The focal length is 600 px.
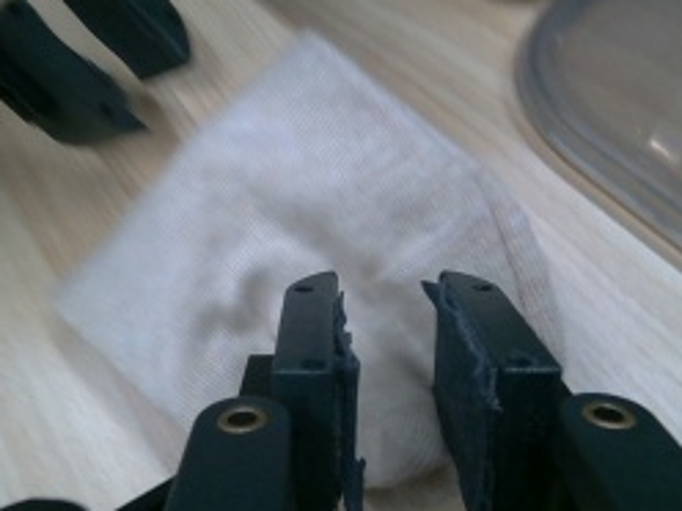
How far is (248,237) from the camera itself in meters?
0.142

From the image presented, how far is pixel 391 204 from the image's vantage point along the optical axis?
0.117 metres

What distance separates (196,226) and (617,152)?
0.343 ft

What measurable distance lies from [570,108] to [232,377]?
0.108 m

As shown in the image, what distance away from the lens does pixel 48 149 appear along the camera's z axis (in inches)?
6.75

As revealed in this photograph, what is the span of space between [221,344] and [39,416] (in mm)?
51

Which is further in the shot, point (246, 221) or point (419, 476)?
point (246, 221)

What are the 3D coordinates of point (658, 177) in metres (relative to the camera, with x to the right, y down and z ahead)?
(0.076, -0.019, 0.143)

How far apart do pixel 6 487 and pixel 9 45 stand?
97 mm

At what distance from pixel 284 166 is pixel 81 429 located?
0.077m

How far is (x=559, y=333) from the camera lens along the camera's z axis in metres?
0.128

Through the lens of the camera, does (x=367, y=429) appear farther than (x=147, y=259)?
No

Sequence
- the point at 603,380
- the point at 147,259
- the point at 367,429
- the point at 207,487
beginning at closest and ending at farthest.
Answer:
the point at 207,487, the point at 367,429, the point at 603,380, the point at 147,259

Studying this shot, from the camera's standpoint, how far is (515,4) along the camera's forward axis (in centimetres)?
17.6

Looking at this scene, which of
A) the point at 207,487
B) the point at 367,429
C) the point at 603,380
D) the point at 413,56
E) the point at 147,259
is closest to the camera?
the point at 207,487

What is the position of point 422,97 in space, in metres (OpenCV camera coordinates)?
(0.022, -0.043, 0.164)

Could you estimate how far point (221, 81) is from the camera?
6.93 inches

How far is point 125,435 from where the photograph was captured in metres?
0.130

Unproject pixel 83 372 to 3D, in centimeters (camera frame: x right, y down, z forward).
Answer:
(-6.0, 2.7, 13.8)

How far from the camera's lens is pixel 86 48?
189mm

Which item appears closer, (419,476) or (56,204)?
(419,476)

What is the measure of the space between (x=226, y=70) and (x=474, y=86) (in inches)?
2.81

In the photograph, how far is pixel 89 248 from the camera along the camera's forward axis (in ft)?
0.505
